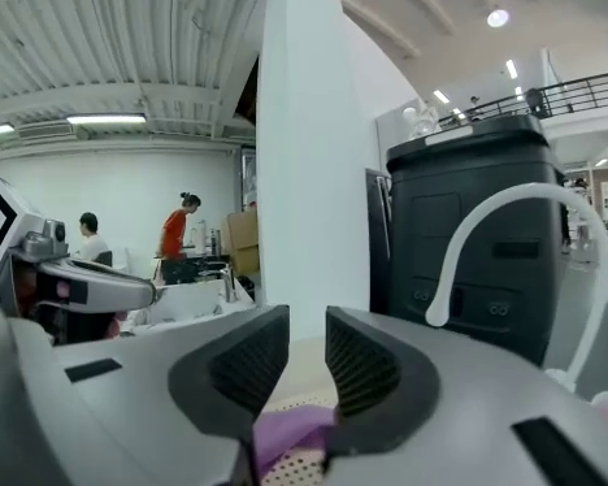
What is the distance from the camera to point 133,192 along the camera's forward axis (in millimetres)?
2692

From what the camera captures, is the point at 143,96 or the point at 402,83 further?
the point at 402,83

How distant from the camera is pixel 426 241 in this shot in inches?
21.28

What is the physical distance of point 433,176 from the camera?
49.0 cm

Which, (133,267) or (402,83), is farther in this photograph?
(133,267)

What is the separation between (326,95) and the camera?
42.2 centimetres

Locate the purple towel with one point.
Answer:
(282, 432)

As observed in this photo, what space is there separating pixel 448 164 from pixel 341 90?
1.229ft

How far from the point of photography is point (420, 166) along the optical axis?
0.517m

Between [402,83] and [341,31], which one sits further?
[402,83]

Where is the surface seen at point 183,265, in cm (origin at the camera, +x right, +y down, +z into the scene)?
(-88.1, 18.7, 133.4)

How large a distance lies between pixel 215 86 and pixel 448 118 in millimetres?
5867

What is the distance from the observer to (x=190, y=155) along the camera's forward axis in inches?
124.08

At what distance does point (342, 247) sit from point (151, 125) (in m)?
3.855

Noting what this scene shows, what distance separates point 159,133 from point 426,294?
4273 millimetres

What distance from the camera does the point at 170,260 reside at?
131.1 centimetres

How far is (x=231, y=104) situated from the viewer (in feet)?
7.165

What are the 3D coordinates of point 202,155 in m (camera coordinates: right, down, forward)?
(-1.973, -1.618, 3.261)
